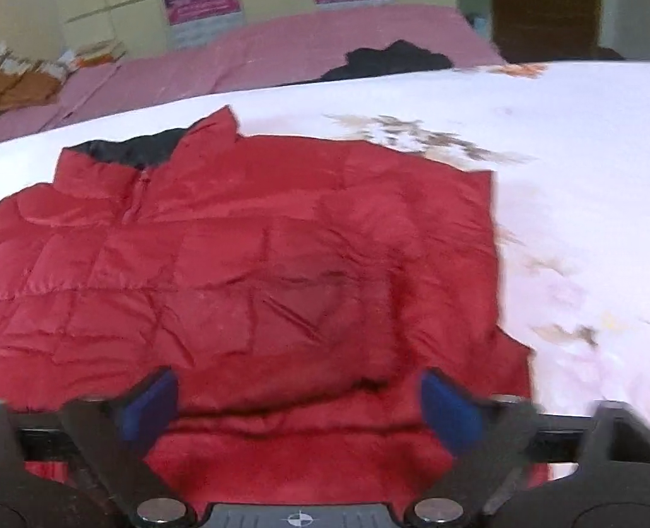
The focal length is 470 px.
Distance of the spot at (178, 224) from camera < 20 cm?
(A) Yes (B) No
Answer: (B) No
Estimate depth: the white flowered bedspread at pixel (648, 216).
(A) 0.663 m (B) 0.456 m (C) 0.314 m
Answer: (C) 0.314 m
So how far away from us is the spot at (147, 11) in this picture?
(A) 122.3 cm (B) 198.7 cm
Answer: (B) 198.7 cm
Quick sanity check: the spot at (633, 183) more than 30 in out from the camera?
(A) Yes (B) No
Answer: (B) No
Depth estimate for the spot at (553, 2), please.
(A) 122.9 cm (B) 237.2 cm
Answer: (B) 237.2 cm
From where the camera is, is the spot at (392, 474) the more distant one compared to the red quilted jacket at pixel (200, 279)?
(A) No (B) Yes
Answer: (A) No
